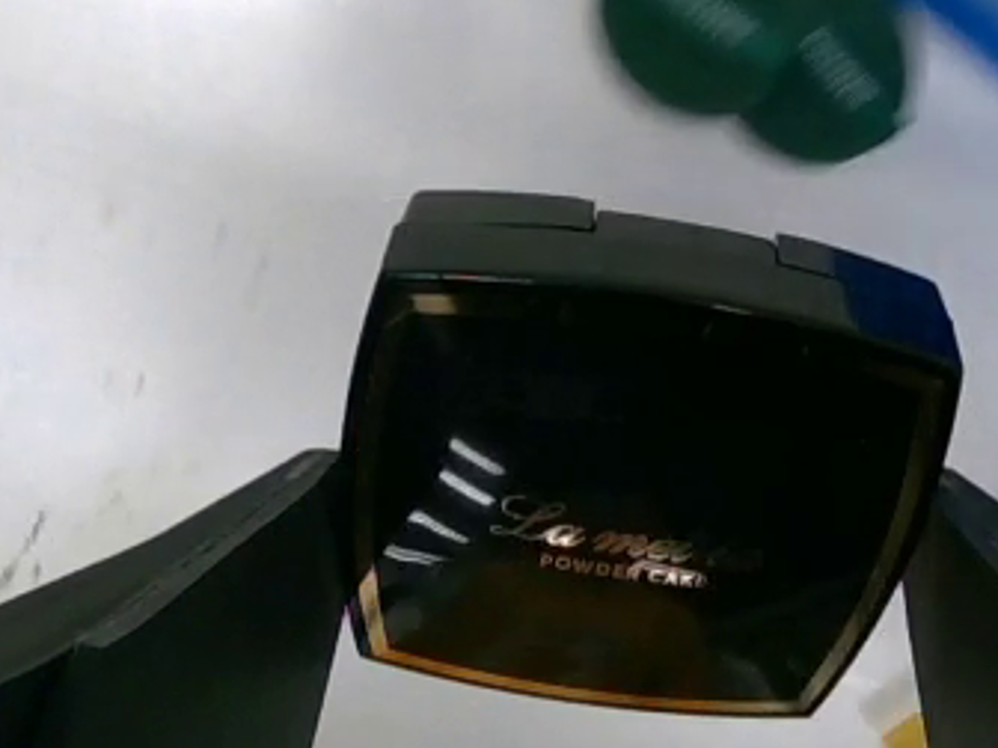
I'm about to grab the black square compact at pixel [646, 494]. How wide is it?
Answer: The black square compact at pixel [646, 494] has a width of 6.4 centimeters.
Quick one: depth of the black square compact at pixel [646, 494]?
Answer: The range from the camera to the black square compact at pixel [646, 494] is 12.8 centimeters.
